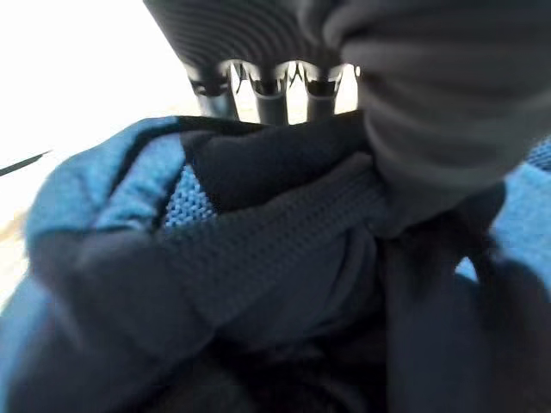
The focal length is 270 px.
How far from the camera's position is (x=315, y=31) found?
0.171 ft

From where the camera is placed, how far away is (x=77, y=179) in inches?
2.65

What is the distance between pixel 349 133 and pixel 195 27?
0.160 ft

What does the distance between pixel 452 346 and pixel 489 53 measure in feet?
0.226

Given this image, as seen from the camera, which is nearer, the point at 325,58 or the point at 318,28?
the point at 318,28

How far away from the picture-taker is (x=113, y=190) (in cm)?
6.8

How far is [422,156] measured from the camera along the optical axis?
0.060 m

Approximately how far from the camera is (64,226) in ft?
0.197

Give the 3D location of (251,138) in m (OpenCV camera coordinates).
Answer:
(-0.008, -0.022, 0.072)

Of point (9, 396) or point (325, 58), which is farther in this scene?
point (325, 58)

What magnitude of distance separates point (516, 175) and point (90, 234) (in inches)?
4.67

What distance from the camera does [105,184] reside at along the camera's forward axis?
0.224ft

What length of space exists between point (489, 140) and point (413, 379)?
0.192 feet

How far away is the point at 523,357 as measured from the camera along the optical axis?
2.72 inches

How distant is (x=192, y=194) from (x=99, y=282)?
0.091ft

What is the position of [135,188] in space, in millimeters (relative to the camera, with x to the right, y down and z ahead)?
(-36, -8, 68)

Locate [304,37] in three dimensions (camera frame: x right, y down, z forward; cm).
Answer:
(0.6, -4.7, 6.9)

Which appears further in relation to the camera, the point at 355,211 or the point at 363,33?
the point at 355,211

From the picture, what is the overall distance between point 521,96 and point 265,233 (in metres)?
0.049

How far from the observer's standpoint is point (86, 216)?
63mm

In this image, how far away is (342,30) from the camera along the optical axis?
4.8 centimetres
